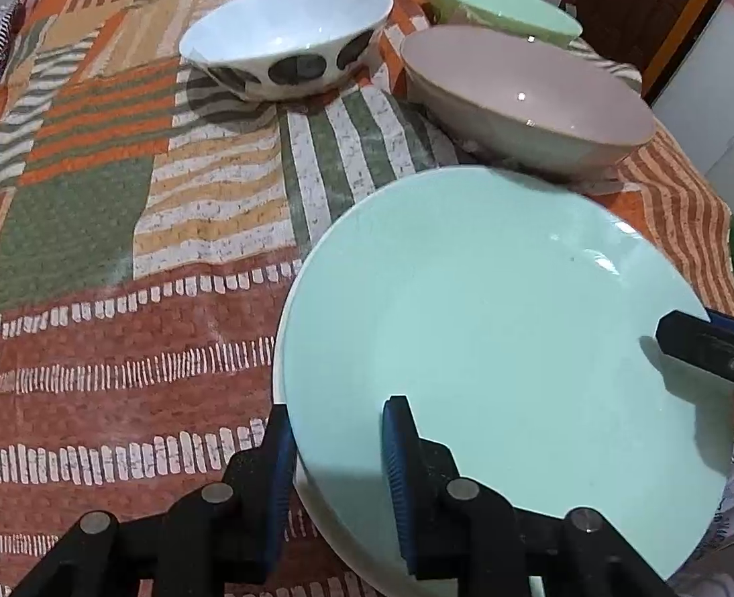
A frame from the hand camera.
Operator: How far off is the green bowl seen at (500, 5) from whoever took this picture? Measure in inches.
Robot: 12.4
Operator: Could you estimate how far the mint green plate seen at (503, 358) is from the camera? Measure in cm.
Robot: 15.3
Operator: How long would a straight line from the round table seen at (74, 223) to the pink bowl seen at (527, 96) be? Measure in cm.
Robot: 30.5
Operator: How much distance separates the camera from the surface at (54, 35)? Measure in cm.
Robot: 33.6
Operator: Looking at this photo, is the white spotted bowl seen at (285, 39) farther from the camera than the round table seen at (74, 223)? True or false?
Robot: true
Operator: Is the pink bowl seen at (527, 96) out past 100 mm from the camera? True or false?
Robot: true
